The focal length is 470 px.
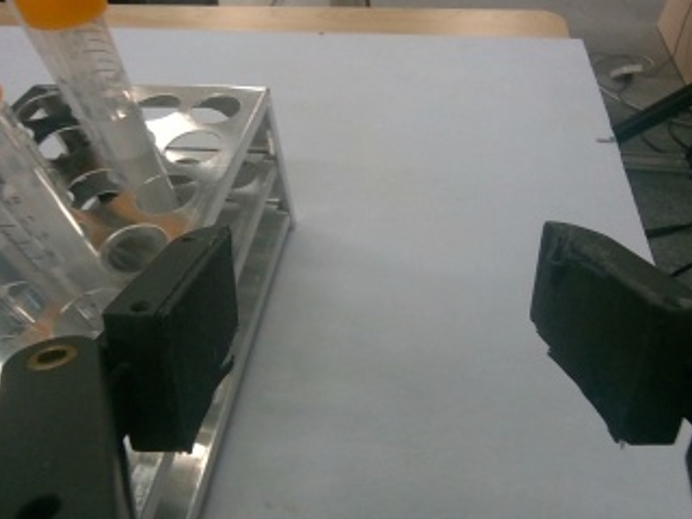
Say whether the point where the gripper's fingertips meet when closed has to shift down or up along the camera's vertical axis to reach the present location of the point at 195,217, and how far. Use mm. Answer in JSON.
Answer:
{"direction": "up", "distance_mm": 19}

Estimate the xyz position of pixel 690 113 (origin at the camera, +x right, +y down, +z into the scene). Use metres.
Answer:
(1.100, -0.466, 1.473)

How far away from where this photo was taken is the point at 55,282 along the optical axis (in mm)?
123

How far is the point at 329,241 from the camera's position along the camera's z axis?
0.230 meters

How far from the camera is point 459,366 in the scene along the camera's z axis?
0.183m

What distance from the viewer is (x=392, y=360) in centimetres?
18.7

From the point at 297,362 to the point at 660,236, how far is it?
4.346 feet

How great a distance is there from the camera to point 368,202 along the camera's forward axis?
24.6 centimetres

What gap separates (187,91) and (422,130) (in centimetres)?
14.8

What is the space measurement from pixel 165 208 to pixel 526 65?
285mm

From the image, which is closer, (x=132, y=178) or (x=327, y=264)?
(x=132, y=178)

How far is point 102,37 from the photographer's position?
5.14 inches

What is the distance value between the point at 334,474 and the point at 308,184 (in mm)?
152

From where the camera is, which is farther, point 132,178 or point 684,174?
point 684,174

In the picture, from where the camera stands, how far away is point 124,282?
0.124 m

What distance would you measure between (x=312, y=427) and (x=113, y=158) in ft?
0.379

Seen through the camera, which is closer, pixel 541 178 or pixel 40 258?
pixel 40 258

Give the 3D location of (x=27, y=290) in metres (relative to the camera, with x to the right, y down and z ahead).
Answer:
(-0.083, 0.008, 0.122)

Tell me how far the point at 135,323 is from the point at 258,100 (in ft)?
0.426

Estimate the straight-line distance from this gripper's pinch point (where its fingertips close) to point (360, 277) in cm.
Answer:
10.2

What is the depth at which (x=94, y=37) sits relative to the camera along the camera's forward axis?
12.8cm

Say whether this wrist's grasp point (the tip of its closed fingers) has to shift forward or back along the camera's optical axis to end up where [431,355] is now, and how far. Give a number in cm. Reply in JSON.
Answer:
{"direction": "forward", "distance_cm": 7.5}

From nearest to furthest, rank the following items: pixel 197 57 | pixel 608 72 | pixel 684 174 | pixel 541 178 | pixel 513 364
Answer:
pixel 513 364 → pixel 541 178 → pixel 197 57 → pixel 684 174 → pixel 608 72

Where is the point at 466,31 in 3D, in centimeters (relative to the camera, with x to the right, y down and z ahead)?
(10.5, -19.9, 40.7)

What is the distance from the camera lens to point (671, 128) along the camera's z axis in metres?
1.480

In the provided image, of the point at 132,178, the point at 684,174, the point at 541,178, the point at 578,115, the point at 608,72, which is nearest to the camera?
the point at 132,178

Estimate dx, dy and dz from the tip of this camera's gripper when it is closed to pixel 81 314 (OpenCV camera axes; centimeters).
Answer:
(-7.6, 0.7, 0.5)
